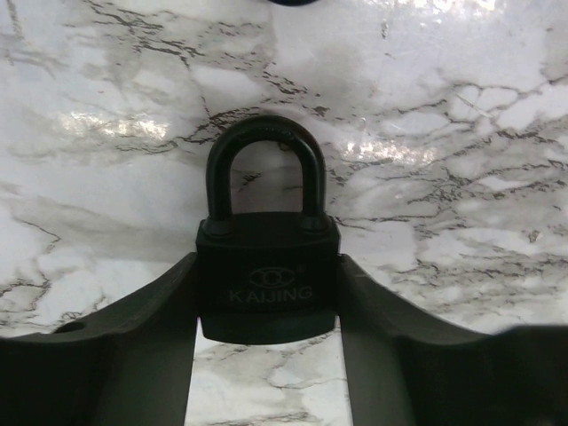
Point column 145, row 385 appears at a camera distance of 8.0 cm.
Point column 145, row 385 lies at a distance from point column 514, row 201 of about 15.3 cm.
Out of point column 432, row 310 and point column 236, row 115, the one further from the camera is point column 432, row 310.
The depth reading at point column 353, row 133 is 12.6 cm.
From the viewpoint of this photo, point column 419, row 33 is 10.9 cm away.
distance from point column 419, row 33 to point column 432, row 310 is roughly 13.5 cm
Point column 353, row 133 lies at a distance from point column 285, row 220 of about 4.1 cm.
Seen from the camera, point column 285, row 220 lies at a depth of 13.4 cm.
